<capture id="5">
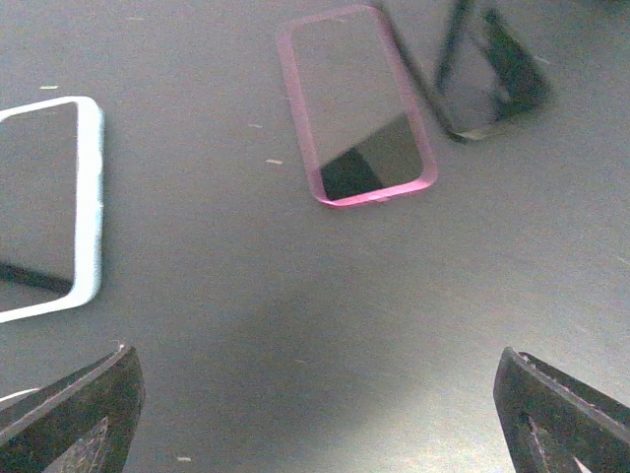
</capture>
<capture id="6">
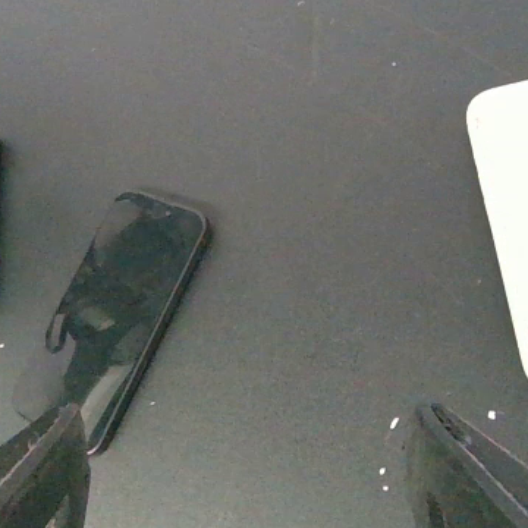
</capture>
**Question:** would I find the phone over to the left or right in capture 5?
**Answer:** Left.

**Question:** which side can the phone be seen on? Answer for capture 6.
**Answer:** Left.

